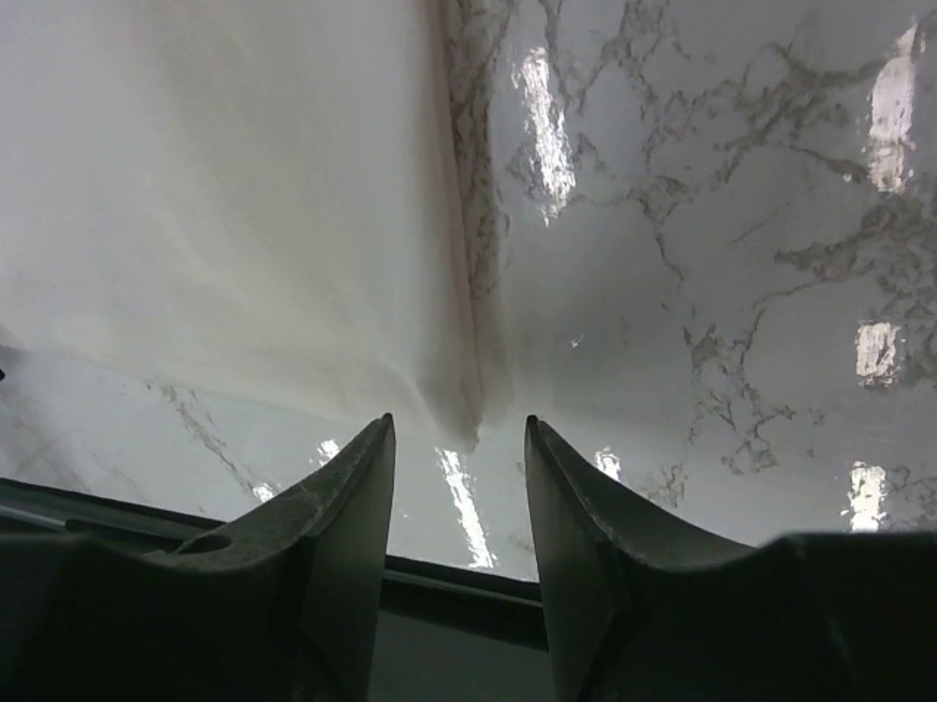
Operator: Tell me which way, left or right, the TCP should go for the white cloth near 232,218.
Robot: Left.
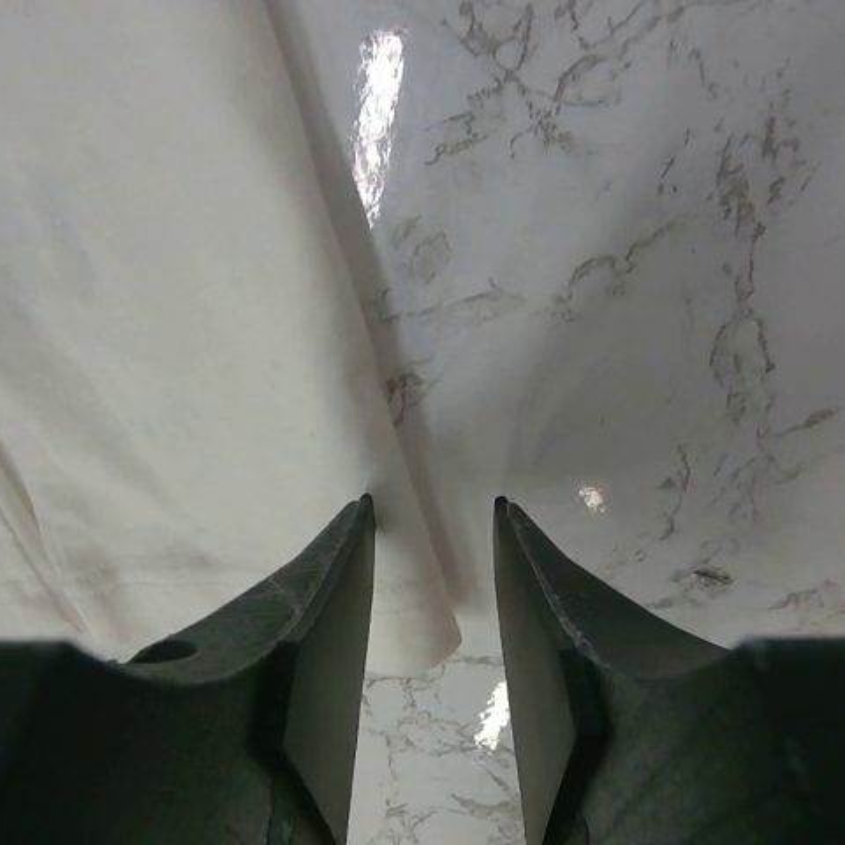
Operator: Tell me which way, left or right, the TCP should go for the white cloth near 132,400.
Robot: Left.
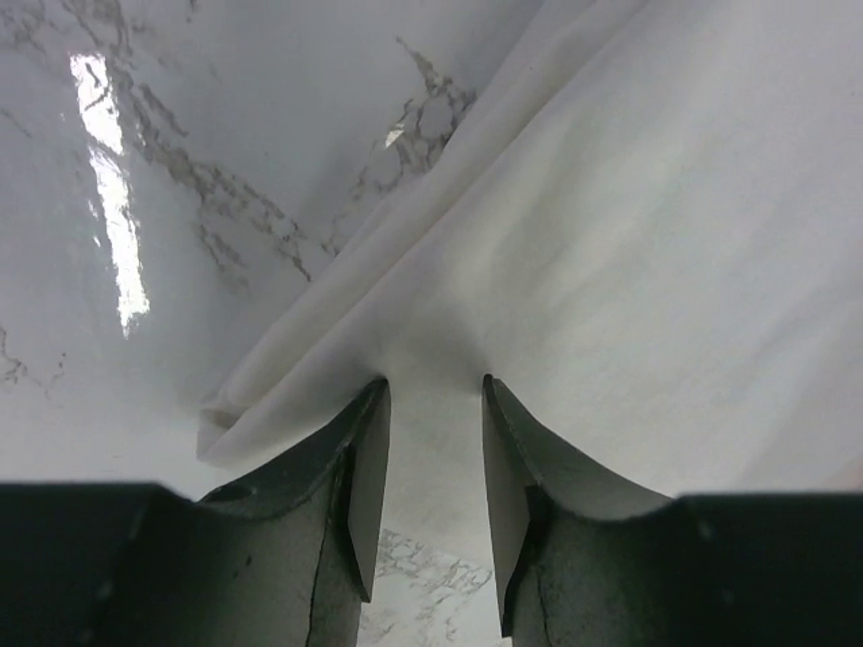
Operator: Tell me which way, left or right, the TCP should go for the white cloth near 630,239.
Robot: Right.
